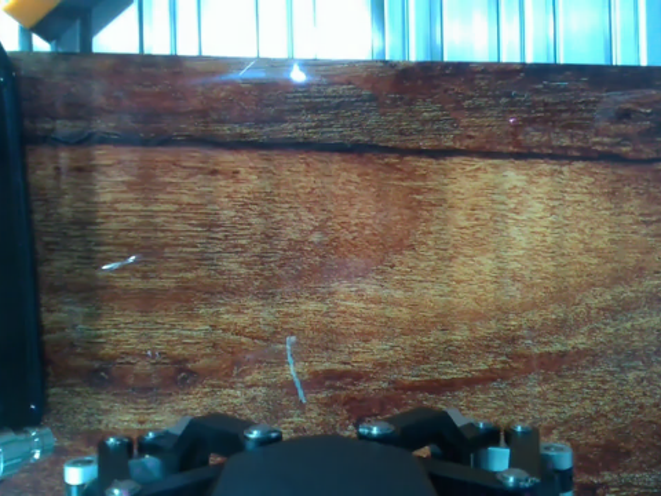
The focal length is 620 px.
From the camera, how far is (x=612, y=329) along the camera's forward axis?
43.1cm

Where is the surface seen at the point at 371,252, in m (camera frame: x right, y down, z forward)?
(0.028, 0.003, 0.426)

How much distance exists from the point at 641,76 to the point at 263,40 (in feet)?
0.857

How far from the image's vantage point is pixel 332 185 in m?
0.425

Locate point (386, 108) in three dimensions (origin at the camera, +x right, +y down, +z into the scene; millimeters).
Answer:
(38, -96, 426)

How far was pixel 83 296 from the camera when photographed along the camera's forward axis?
0.421m

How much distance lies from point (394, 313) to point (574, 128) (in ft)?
0.584

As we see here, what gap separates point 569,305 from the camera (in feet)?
1.411

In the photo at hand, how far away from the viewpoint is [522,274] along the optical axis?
0.429 metres

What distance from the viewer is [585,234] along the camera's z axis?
1.412ft

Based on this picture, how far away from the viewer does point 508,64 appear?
1.406ft

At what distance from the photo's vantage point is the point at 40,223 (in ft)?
1.377

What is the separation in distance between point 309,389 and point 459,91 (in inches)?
9.00

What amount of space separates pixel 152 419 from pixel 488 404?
0.229m

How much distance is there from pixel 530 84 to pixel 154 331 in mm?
308

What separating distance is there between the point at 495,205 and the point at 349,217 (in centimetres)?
10.1

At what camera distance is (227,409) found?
424mm

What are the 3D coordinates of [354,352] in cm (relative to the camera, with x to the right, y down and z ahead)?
(1.7, 7.1, 42.6)
